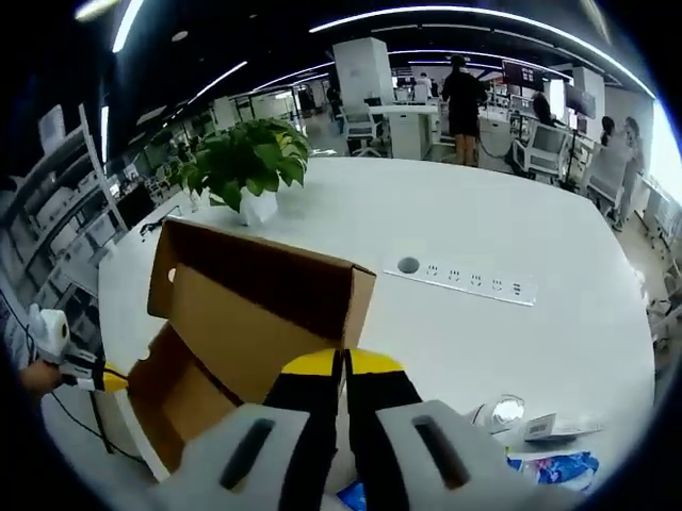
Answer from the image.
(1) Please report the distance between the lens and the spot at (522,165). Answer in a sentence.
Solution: The range from the camera to the spot at (522,165) is 161.3 cm.
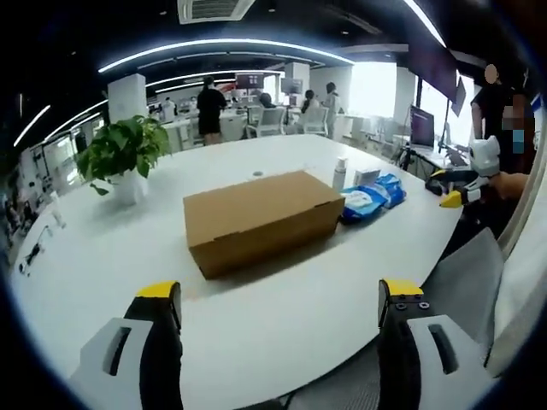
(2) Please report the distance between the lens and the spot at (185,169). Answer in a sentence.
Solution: The range from the camera to the spot at (185,169) is 71.8 cm.
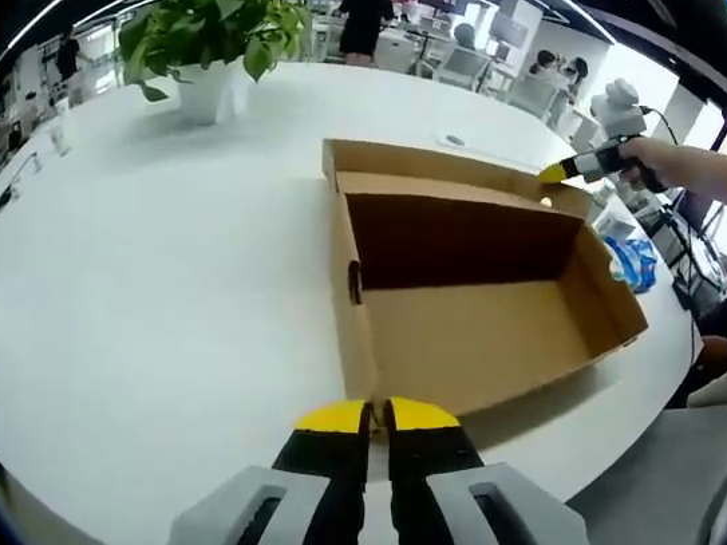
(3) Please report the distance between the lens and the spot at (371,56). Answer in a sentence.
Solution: The range from the camera to the spot at (371,56) is 219.0 cm.
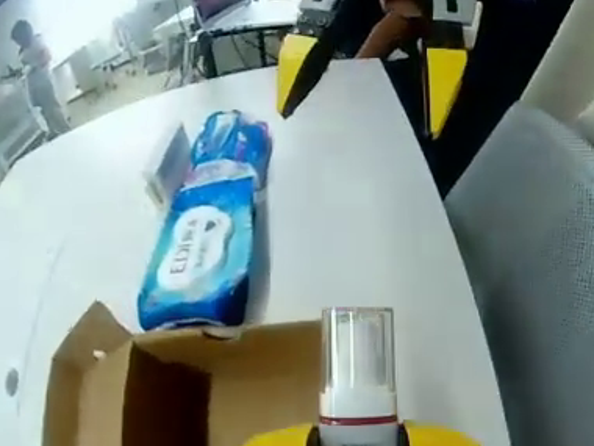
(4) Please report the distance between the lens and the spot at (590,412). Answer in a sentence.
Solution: The range from the camera to the spot at (590,412) is 15.3 cm.
